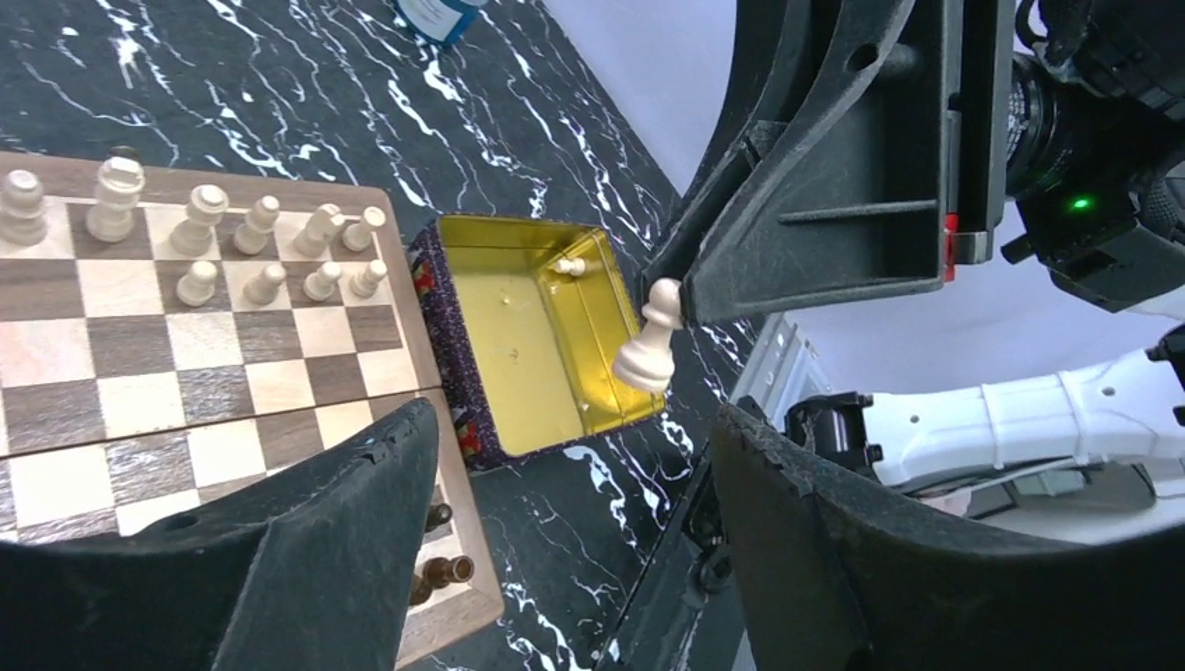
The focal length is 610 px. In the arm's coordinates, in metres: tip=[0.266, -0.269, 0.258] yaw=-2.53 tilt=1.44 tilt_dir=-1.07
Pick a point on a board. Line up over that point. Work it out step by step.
Board: at (171, 399)
Going straight down, the gripper lands at: (260, 553)
Gap right in the picture ≈ -0.063 m
Gap up in the picture ≈ 0.058 m
Picture right, in the arm's axes = (cos(yaw), sin(yaw)) = (cos(-2.53), sin(-2.53)) = (-0.819, -0.574)
Picture up, in the arm's axes = (-sin(yaw), cos(yaw)) = (0.574, -0.819)
Move = gap right × picture right + gap up × picture up = -0.063 × (-0.819, -0.574) + 0.058 × (0.574, -0.819) = (0.085, -0.011) m
Goal = tip + move = (0.266, -0.269) + (0.085, -0.011) = (0.351, -0.280) m
Length of the move = √(0.085² + (-0.011)²) = 0.086 m
Lined up to begin with (within 0.02 m)? 0.086 ≥ 0.02, so no
